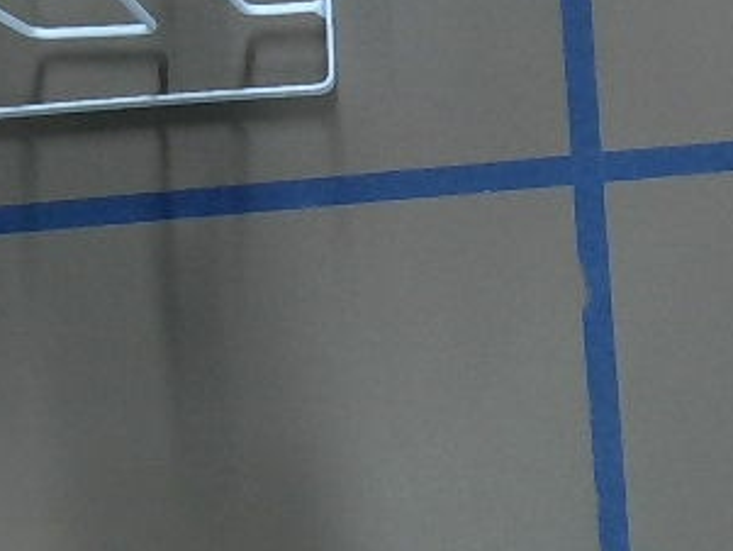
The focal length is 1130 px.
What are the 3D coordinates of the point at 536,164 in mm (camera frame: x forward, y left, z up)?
(373, -56, 36)

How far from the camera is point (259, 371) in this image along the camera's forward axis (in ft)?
1.242

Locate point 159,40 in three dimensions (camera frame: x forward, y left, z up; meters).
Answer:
(0.372, 0.069, 0.079)

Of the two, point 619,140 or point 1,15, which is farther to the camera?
point 619,140

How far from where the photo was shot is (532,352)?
376 millimetres

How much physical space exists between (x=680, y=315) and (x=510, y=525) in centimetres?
8.9

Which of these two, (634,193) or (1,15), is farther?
(634,193)

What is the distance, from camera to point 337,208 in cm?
37.5

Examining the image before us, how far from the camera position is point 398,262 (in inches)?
14.80

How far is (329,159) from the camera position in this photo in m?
0.375

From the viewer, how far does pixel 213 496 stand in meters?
0.381

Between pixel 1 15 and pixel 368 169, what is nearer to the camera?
pixel 1 15

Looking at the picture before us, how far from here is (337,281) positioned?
37.7cm

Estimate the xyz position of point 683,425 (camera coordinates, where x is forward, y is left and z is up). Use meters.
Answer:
(0.376, -0.103, -0.049)

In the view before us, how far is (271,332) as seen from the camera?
1.240 feet

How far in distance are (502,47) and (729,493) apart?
0.163 meters

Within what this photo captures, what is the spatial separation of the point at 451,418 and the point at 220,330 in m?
0.083

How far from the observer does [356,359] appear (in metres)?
0.378

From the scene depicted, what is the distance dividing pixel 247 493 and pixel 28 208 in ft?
0.402

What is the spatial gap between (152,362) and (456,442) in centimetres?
10.6

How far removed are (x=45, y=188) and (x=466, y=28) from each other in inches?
5.96
